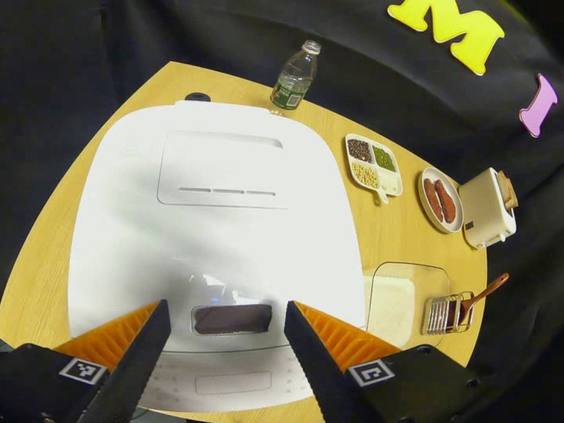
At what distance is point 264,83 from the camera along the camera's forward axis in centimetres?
57.4

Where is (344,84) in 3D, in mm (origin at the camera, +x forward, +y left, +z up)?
(556, -176, 366)

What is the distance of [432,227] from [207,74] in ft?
2.208

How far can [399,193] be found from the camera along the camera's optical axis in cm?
50.8

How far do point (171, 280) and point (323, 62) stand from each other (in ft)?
2.012

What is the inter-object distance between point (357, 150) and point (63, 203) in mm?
564

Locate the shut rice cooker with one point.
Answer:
(215, 220)

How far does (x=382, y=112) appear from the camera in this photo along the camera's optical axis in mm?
622

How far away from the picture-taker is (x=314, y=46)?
1.085 feet

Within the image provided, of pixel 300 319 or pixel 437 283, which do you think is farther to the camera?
pixel 437 283

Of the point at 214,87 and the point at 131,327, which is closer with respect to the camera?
the point at 131,327

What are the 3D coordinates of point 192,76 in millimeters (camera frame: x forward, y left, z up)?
(468, 191, 355)

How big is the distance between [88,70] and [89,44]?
0.301ft

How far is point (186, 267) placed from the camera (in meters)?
0.154

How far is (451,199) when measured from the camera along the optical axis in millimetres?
585

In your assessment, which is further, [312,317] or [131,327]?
[312,317]

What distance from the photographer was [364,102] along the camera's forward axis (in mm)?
601

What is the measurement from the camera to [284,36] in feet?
1.464
